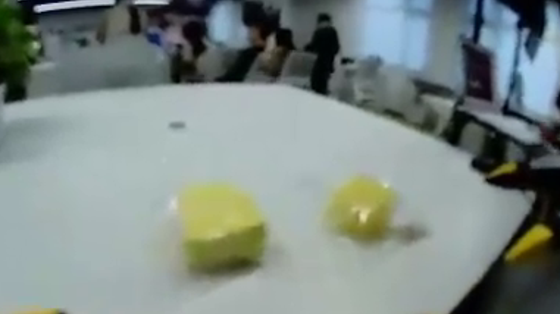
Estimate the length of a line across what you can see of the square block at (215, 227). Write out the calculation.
Actual span ≈ 7.4 cm
Endpoints: (181, 232), (265, 220)
Span in the image = √((265 − 181)² + (232 − 220)²) = 85 px
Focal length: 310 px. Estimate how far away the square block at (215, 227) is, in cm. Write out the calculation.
Distance = focal length × actual span / span in the image = 310 × 7.4 / 85 = 27.0 cm
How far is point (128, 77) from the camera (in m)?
1.214
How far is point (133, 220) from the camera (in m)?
0.321
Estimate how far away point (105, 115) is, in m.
0.709
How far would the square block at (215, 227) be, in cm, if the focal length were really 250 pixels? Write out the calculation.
Distance = focal length × actual span / span in the image = 250 × 7.4 / 85 = 21.8 cm
